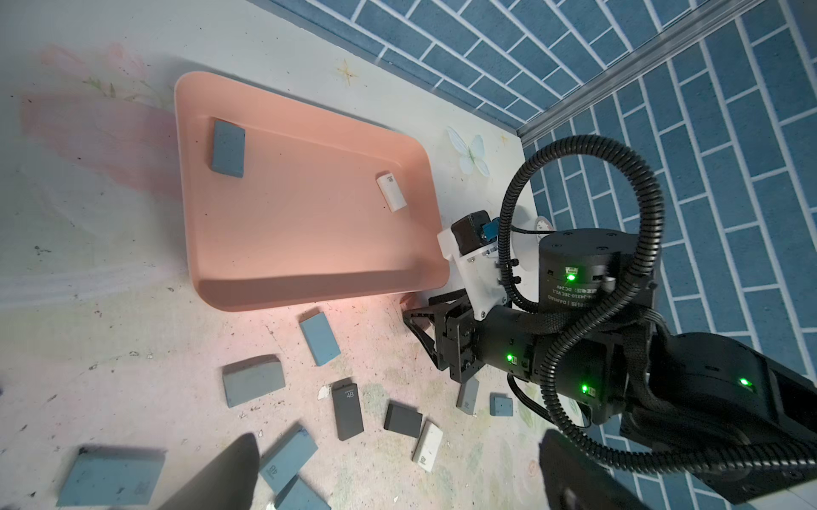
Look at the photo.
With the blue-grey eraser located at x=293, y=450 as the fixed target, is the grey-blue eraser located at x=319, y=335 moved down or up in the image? Down
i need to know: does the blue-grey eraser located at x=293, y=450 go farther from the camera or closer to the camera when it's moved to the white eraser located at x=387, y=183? Farther
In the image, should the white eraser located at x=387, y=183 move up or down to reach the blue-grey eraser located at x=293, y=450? Down
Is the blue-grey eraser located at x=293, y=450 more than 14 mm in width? Yes
